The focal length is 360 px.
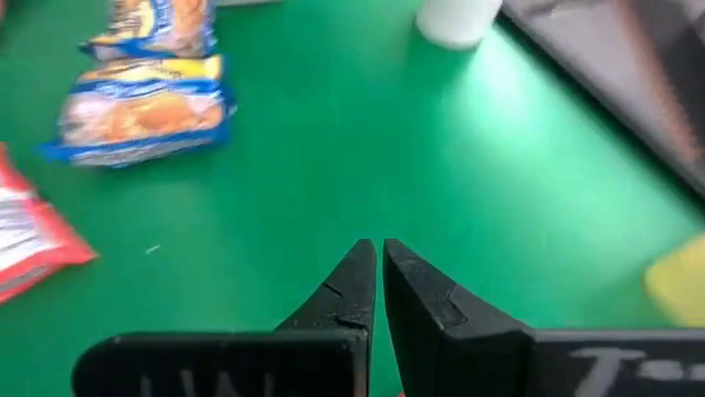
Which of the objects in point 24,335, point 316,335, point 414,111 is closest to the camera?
point 316,335

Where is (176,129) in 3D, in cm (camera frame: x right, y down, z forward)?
(-14.2, -5.5, 29.2)

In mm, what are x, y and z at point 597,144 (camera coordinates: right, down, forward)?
(261, -58, 386)

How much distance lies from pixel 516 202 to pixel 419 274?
0.944 ft

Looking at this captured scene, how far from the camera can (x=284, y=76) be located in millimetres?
384

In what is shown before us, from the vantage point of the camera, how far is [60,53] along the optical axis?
36.4 cm

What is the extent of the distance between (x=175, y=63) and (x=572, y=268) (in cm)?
39.0

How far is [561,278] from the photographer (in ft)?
0.99

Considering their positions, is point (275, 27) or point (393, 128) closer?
point (393, 128)

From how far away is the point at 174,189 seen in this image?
0.987ft

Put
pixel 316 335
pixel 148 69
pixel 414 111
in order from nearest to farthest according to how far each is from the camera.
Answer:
pixel 316 335
pixel 148 69
pixel 414 111

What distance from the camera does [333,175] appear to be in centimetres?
32.7

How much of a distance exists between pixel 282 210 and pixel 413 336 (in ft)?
0.78

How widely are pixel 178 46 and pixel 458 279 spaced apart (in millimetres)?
325

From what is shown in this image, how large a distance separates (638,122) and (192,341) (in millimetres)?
484

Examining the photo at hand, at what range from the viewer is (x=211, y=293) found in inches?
10.34

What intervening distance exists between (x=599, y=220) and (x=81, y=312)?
428 millimetres

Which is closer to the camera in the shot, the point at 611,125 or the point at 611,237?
the point at 611,237

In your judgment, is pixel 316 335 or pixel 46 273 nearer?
pixel 316 335

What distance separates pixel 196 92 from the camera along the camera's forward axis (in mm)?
311

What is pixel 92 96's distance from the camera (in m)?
0.29

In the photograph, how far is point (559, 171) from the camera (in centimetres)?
36.0

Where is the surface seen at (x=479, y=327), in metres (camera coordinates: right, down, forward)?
(0.021, 0.021, 0.060)
